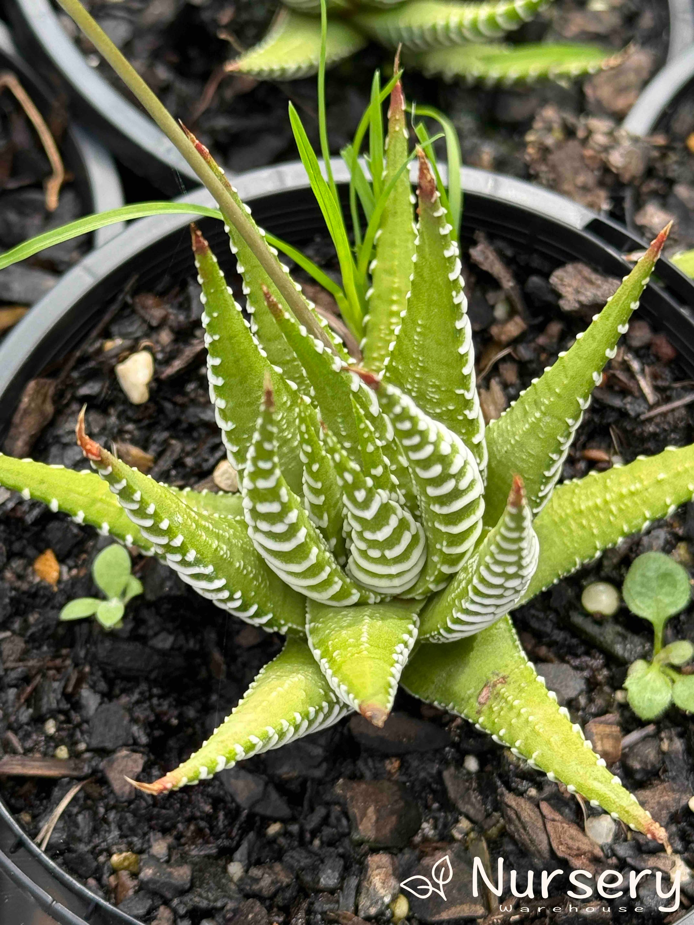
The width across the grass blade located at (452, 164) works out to 0.1 inches.
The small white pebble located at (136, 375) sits 9.2 inches from the camera.
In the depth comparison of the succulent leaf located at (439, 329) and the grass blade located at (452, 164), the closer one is the succulent leaf.
